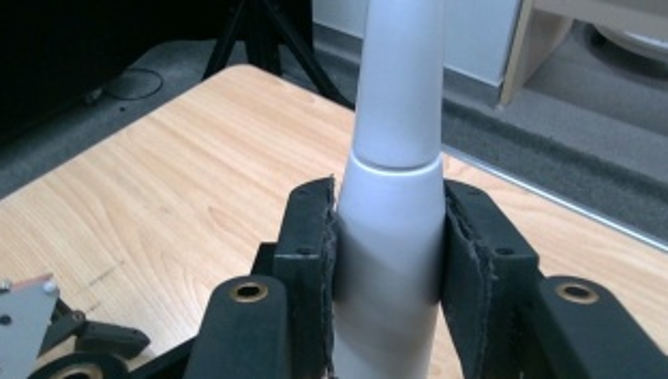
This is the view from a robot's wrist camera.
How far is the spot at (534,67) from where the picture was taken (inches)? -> Estimated at 58.9in.
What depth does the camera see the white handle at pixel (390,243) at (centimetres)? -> 8.6cm from the camera.
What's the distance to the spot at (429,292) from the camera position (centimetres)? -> Approximately 9.4cm.
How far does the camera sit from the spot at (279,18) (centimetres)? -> Around 139.7cm.
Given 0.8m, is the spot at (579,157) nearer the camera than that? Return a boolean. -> False
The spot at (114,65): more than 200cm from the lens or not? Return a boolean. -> False
